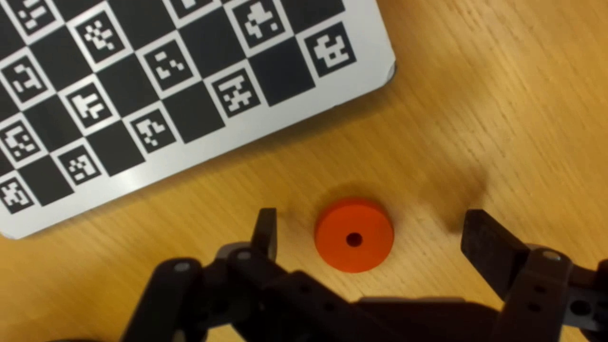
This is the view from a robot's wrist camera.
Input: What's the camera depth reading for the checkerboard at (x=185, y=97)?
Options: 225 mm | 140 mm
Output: 140 mm
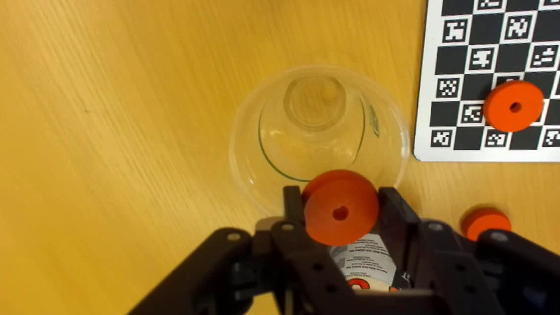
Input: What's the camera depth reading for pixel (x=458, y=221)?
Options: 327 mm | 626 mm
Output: 327 mm
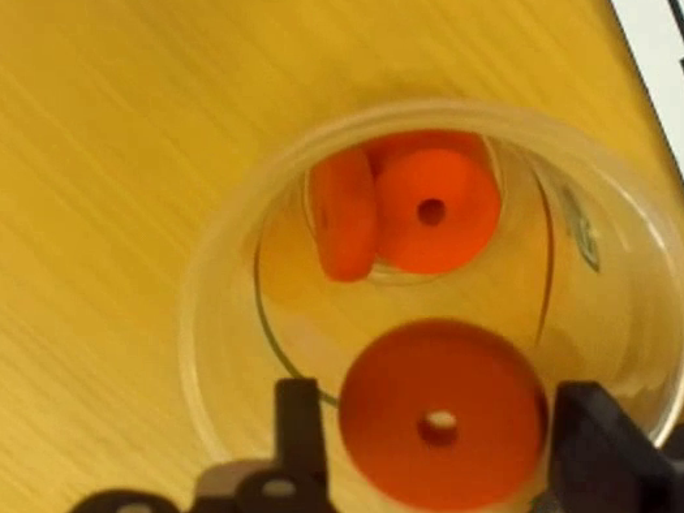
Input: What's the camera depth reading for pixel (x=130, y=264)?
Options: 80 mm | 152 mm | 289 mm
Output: 289 mm
